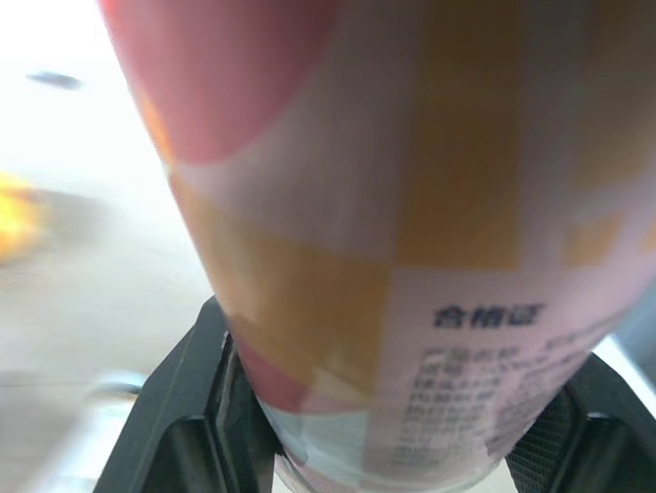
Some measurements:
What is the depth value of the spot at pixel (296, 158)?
The depth is 4.3cm.
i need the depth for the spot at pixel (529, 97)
3.8cm.
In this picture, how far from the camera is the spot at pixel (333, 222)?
Estimated at 4.6cm.
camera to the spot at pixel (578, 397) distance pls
Its depth is about 6.2cm.
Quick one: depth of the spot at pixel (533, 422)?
It's about 6.7cm away.
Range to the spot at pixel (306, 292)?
It's 5.2cm away.
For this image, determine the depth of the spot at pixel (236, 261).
Estimated at 5.5cm.
